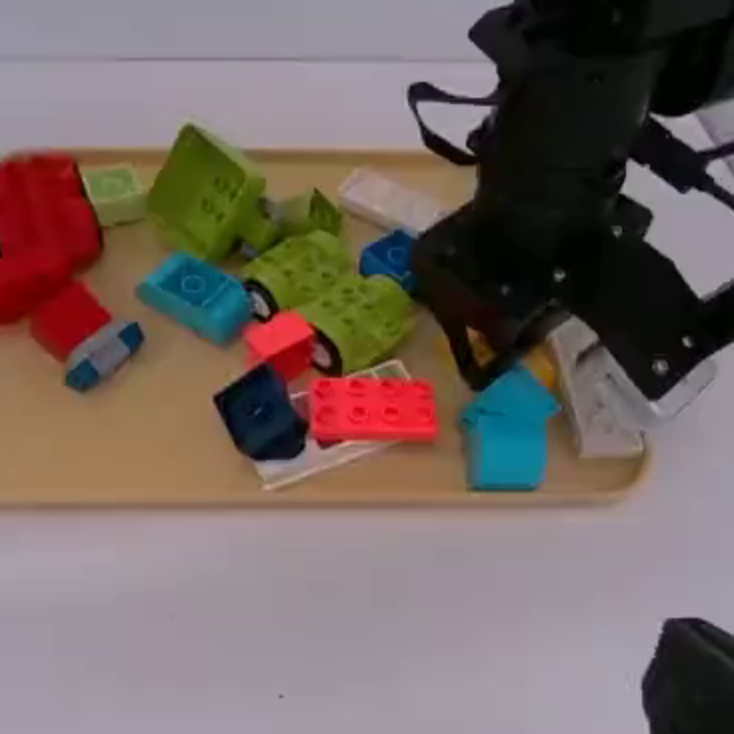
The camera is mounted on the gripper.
* **sideways alignment to the tan wooden tray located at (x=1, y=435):** left by 14.3 centimeters
* **fingertip approach offset of the tan wooden tray:** 27.8 centimeters
